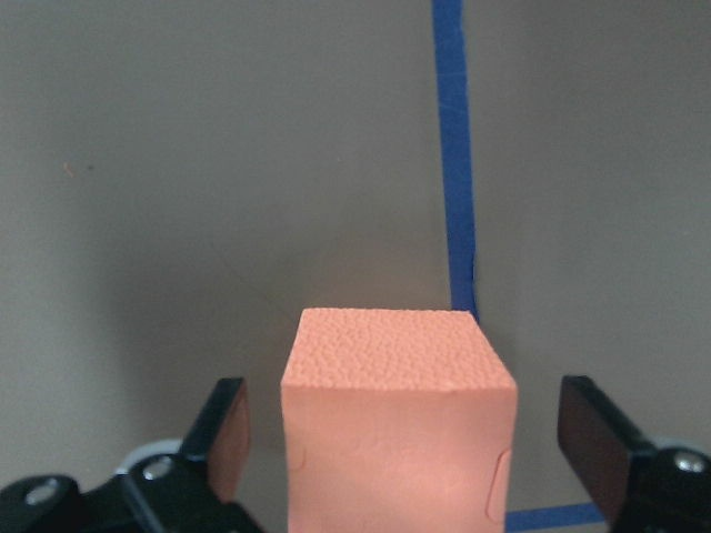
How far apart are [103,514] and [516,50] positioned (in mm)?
168

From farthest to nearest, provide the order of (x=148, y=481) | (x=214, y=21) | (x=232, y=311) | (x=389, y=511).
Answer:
(x=232, y=311)
(x=214, y=21)
(x=389, y=511)
(x=148, y=481)

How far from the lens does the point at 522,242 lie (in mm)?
184

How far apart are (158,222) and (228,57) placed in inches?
2.37

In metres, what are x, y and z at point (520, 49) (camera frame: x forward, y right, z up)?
(0.169, 0.051, 0.070)

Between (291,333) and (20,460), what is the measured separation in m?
0.118

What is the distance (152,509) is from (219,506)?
0.048 ft

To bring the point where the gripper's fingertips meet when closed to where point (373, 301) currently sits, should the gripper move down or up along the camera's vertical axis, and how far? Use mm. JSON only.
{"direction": "up", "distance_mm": 25}

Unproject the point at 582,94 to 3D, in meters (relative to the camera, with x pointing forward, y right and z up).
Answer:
(0.173, 0.072, 0.057)

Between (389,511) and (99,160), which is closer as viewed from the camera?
(389,511)

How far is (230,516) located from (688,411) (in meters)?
0.191

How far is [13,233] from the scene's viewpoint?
179mm

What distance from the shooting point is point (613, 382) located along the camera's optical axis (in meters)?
0.197

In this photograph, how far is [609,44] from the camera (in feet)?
0.555

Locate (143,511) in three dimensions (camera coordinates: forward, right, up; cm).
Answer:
(8.8, -3.7, -4.2)

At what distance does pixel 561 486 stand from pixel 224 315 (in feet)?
0.487

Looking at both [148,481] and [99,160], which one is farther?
[99,160]

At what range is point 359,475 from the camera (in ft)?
0.438

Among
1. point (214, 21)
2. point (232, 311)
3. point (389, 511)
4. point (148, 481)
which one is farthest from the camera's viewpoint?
point (232, 311)

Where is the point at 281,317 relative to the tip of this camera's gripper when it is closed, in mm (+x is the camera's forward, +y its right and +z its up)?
(29, -42, 20)

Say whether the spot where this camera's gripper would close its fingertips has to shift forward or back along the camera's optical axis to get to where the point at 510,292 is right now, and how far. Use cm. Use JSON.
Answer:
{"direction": "forward", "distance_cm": 2.9}

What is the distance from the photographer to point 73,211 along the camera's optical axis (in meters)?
0.177

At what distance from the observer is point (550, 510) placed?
0.689 feet

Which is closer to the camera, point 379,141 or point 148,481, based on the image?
point 148,481

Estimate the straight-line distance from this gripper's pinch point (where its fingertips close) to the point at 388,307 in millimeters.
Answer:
37

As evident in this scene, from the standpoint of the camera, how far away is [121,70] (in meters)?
0.167

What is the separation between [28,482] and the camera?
94mm
